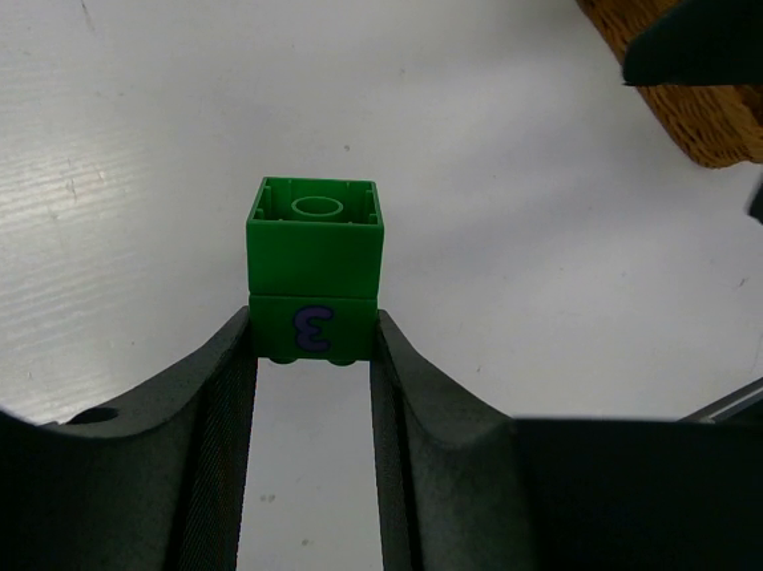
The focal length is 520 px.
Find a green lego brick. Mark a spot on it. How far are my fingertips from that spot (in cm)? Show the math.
Where the fingertips would meet: at (315, 317), depth ≈ 14.9 cm
Green lego brick: at (314, 246), depth ≈ 11.9 cm
Ahead = object depth - fingertip depth = 11.9 - 14.9 = -3.0 cm
Right of the fingertips ≈ 0.1 cm
Down from the fingertips ≈ -2.0 cm
Total distance = sqrt(ahead^2 + right^2 + down^2) = sqrt((-3.0)^2 + 0.1^2 + (-2.0)^2) = 3.6 cm
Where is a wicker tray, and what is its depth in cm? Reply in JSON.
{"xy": [637, 13], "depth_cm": 35.3}
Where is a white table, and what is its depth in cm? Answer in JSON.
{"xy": [112, 133], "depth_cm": 28.1}
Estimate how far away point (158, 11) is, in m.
0.29
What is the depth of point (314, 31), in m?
0.32
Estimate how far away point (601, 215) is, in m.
0.39
